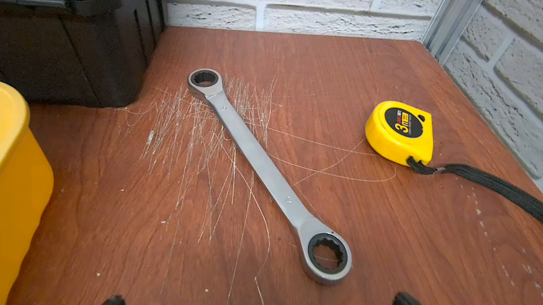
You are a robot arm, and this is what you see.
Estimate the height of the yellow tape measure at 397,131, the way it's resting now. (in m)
It stands 0.024 meters high.
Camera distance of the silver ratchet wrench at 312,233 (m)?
Approximately 0.185 meters.
